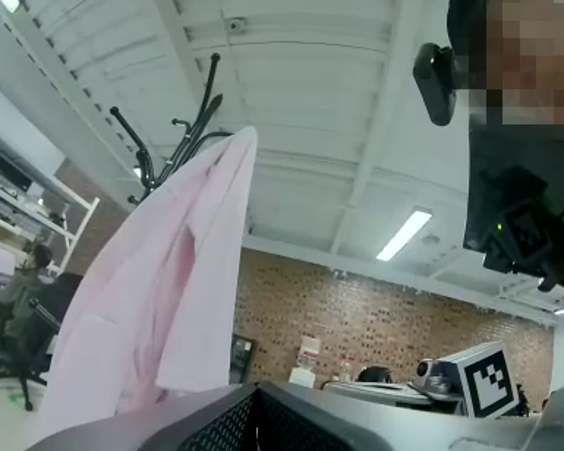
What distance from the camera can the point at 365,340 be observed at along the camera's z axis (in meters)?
2.802

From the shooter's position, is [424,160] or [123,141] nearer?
[424,160]

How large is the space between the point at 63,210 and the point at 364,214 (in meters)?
3.813

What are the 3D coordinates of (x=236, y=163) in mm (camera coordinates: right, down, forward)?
(-69, -100, 347)

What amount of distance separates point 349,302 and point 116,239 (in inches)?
128.93

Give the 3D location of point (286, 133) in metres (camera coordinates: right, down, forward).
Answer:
(0.053, -0.847, 2.046)

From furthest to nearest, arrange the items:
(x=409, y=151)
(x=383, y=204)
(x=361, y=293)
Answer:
(x=361, y=293) > (x=383, y=204) > (x=409, y=151)

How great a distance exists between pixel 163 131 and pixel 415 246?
11.542ft

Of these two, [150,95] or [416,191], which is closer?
[150,95]

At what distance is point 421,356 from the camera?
264.0 cm

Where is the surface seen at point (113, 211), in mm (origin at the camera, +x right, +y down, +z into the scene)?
(-3549, -432, 3976)

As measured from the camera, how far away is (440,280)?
316.9 centimetres

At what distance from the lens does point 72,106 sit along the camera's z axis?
1714mm

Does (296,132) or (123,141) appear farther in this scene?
(123,141)

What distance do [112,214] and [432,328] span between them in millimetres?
6252

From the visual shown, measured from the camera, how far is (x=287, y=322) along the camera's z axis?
2.959 metres

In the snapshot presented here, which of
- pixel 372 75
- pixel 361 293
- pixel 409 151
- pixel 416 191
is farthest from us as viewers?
pixel 361 293

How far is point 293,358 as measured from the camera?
2708 millimetres

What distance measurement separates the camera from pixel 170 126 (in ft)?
7.176

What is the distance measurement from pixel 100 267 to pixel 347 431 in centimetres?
31.3

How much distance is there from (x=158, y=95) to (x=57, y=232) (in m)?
1.758

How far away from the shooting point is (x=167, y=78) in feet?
5.499

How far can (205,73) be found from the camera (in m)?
1.634
